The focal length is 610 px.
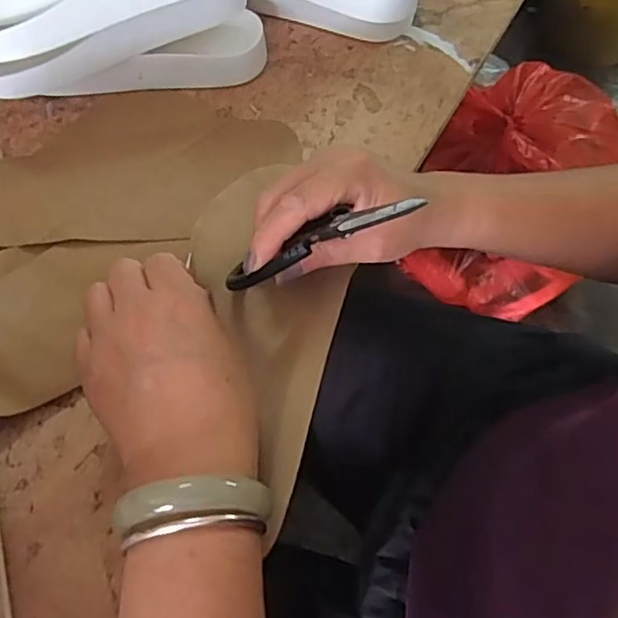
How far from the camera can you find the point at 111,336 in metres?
0.300

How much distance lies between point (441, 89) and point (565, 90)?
2.484 ft

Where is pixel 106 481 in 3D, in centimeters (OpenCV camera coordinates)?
(-11.7, 9.4, 36.4)

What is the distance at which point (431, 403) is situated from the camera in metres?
0.540

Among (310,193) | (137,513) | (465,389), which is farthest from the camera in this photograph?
(465,389)

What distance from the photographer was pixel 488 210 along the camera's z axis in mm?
381

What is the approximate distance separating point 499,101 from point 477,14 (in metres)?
0.608

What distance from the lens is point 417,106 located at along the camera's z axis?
0.493 meters

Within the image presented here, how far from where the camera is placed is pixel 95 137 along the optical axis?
1.519 ft

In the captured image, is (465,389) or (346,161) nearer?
(346,161)

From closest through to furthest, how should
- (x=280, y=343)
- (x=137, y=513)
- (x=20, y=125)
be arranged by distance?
(x=137, y=513)
(x=280, y=343)
(x=20, y=125)

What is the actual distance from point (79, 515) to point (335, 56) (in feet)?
1.314

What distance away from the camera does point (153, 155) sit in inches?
17.89

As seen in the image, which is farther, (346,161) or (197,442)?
(346,161)

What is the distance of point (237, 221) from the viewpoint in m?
0.399

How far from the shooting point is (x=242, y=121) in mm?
479

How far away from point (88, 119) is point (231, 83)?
0.411ft

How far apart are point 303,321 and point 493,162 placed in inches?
32.07

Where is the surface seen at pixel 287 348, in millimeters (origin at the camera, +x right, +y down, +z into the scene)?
(-14, 19, 370)

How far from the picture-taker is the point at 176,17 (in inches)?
16.83

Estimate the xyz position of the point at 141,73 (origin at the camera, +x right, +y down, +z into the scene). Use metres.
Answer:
(-0.139, -0.195, 0.470)

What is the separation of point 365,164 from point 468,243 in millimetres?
96
